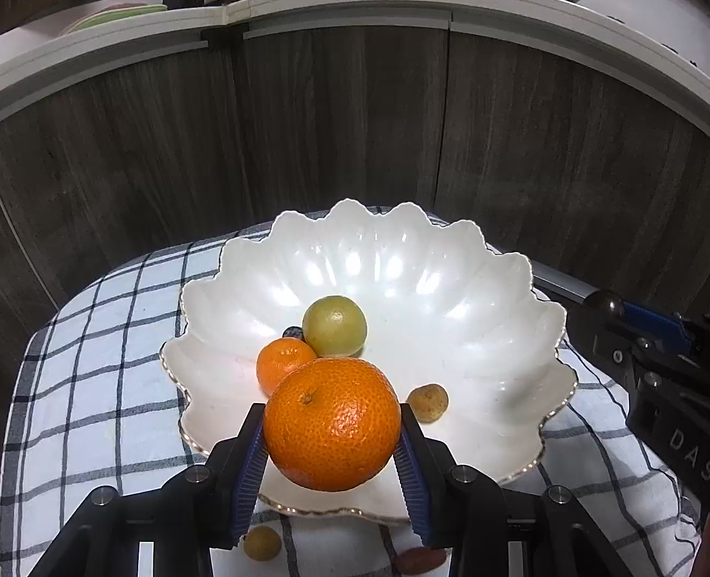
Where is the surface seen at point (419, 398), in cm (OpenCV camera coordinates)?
(4.4, 7.2, 21.0)

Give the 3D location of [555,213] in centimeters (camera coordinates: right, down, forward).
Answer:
(28.6, -11.4, 40.4)

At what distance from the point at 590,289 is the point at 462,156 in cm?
28.6

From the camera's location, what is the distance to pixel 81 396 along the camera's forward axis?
21.6cm

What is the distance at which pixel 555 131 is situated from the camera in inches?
13.32

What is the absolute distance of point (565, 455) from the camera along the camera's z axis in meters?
0.191

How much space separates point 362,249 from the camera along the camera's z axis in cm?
32.5

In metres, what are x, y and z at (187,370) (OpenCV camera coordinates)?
(-0.109, 0.052, 0.193)

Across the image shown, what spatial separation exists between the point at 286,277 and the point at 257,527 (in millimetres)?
214

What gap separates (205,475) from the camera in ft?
0.213

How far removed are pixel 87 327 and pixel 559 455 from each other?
47.0 cm

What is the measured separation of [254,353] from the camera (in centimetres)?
25.7

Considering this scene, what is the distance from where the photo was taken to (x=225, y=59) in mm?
467

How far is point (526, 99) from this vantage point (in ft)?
1.097

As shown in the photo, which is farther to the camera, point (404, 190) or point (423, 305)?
point (404, 190)

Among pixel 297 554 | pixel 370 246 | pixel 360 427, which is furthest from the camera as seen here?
pixel 370 246

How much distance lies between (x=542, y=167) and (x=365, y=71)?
0.278 metres

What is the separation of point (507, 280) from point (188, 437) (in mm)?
263

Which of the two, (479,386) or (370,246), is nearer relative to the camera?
(479,386)

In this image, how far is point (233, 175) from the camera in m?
0.610

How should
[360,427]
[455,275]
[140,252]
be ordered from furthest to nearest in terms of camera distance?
[140,252] > [455,275] > [360,427]

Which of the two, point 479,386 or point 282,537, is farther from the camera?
point 479,386

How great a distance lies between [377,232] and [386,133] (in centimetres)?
22.6
